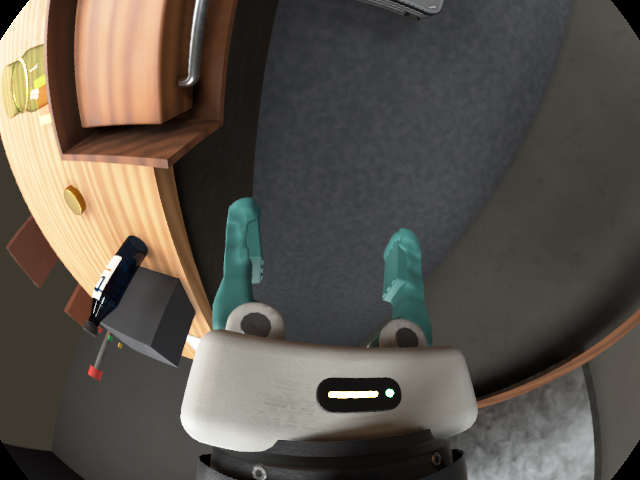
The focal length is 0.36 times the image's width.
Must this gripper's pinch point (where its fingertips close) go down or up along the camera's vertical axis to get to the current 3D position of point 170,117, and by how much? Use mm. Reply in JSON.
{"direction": "up", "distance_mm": 102}

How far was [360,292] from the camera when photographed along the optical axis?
6.031ft

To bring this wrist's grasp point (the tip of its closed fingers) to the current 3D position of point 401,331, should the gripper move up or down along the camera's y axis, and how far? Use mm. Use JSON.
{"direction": "down", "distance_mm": 38}

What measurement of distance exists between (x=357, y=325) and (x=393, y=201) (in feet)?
5.200

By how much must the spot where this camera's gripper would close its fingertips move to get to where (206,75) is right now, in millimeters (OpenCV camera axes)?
(-121, -164, 48)

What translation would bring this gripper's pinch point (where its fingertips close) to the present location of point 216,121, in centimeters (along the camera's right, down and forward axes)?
(-11.6, -12.3, 8.4)

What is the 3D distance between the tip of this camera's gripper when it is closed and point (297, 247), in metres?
1.384

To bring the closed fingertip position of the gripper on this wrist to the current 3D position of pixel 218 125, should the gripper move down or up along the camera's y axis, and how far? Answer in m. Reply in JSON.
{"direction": "up", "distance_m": 0.119}

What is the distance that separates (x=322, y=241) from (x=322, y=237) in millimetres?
35

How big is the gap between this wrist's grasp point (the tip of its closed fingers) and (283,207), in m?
1.182

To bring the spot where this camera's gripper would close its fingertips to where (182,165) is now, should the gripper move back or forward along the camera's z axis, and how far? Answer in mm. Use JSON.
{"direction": "forward", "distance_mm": 265}

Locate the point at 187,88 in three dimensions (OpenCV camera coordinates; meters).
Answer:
(-0.126, -0.144, 0.157)

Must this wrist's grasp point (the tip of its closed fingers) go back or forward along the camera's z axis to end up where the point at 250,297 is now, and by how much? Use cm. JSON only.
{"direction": "back", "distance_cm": 5.1}

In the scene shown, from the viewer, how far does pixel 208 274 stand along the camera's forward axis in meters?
0.680

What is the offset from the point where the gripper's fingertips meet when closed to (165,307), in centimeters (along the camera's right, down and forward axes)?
(-33.7, 15.2, 27.4)

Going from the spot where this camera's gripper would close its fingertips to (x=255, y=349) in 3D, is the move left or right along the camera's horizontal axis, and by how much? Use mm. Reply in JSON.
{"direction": "left", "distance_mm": 17}

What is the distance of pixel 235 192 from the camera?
0.817 m

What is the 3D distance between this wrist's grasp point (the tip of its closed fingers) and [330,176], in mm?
1045

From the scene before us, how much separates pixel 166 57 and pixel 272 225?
1278 millimetres

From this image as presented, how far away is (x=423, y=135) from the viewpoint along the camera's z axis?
91.6cm
